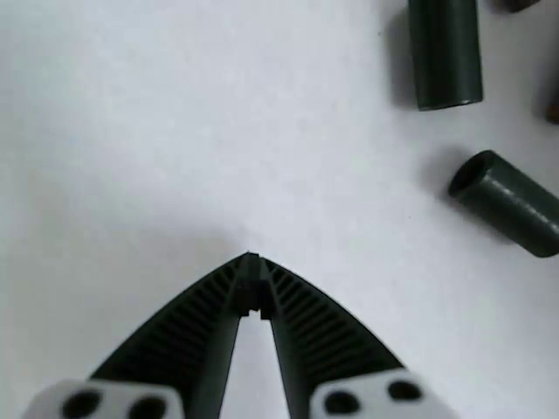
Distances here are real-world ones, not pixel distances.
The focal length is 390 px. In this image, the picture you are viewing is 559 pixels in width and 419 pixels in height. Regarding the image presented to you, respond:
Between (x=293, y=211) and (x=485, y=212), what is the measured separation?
60 millimetres

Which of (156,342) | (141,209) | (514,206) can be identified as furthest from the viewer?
(141,209)

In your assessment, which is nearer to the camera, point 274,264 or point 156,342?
point 156,342

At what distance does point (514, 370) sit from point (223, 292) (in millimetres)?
108

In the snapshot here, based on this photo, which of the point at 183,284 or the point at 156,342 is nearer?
the point at 156,342

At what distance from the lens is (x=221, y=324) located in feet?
0.323

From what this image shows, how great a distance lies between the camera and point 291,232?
136 millimetres

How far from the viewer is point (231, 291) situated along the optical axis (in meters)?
0.110

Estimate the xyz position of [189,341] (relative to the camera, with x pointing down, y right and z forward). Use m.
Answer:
(0.031, -0.021, 0.092)

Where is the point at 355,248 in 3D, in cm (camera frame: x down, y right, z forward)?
(1.4, 2.6, 13.6)

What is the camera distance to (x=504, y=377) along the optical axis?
0.458 feet

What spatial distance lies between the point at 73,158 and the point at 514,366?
170 mm

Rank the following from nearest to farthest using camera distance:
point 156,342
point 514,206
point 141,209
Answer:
point 156,342, point 514,206, point 141,209

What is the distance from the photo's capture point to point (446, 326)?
138 millimetres

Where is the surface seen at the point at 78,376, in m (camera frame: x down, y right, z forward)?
(0.063, -0.076, 0.149)

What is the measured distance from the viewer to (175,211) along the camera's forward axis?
138 mm

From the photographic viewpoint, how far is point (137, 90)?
132mm

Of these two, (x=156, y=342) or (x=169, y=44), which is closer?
(x=156, y=342)

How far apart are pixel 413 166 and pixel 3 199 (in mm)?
143

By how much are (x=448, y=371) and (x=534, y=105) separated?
9.4 cm

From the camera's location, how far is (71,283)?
14.4 cm

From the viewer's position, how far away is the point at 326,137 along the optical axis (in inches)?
5.15

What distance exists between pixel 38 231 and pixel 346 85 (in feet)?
0.389
